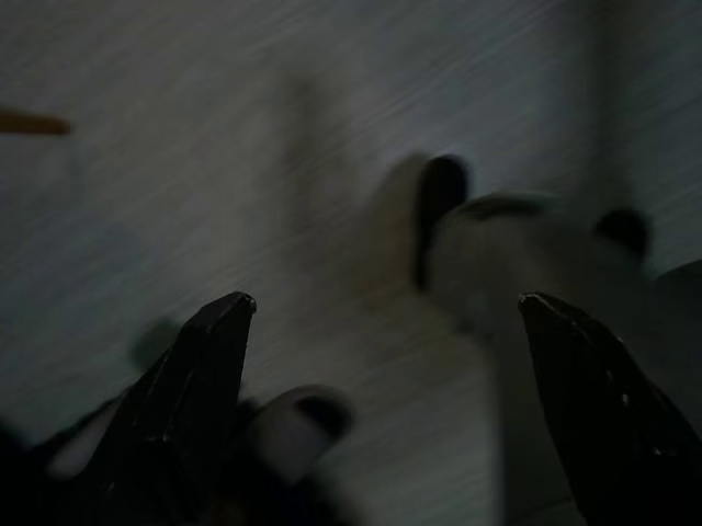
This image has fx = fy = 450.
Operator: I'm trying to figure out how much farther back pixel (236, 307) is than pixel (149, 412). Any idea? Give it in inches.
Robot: 1.2 inches.
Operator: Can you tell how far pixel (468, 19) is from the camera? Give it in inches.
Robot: 22.3 inches.
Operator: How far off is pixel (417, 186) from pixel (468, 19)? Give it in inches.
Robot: 8.7 inches.
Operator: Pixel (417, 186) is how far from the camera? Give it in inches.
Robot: 23.9 inches.
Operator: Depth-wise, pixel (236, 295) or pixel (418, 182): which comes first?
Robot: Pixel (236, 295).
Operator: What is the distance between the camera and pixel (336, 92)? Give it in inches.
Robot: 23.0 inches.
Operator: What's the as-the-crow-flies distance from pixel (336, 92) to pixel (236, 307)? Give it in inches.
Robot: 21.1 inches.
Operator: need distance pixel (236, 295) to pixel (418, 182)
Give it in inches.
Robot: 20.6 inches.
